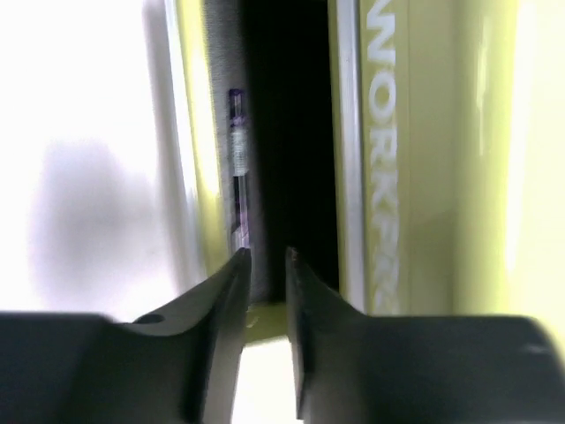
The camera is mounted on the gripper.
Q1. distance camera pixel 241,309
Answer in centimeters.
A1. Around 12.4 cm.

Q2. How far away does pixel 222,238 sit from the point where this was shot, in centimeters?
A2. About 20.1 cm.

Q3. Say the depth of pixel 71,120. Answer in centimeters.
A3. About 23.3 cm from the camera.

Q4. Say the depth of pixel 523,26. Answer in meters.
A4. Somewhere near 0.087 m.

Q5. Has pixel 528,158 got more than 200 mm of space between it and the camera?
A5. no

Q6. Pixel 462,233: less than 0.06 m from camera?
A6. no

